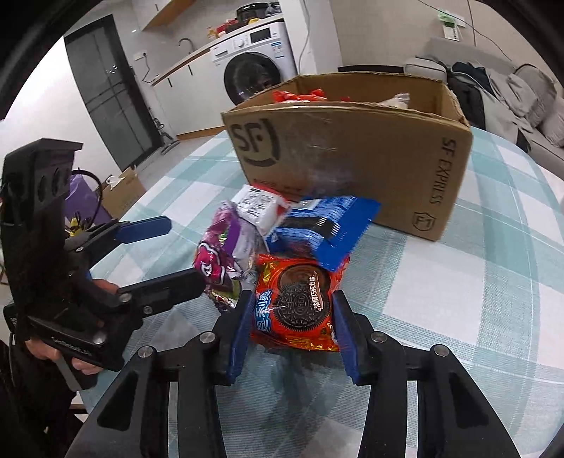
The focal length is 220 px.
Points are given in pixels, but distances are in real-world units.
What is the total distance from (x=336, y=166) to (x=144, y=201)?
377mm

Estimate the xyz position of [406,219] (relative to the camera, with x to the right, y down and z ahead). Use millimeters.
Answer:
(97, -21, 164)

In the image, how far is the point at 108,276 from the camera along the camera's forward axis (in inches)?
9.43

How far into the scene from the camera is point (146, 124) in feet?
6.48

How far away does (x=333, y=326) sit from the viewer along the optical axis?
105 mm

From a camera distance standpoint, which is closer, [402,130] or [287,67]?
[402,130]

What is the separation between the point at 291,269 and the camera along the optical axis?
0.422ft

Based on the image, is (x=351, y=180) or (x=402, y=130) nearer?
(x=402, y=130)

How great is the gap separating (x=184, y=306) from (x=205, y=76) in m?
2.17

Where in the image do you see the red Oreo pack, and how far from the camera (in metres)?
(294, 306), 0.111 metres

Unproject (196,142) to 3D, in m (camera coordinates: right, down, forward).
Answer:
(-1.103, -1.164, 2.124)

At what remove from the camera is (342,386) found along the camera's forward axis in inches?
4.61

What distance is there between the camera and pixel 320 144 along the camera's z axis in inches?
6.08

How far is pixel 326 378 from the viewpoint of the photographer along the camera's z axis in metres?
0.12

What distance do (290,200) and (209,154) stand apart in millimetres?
282

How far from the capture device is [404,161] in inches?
4.96

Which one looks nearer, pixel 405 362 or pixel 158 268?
pixel 405 362

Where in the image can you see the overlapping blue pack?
(324, 228)

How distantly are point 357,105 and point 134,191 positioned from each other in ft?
5.60
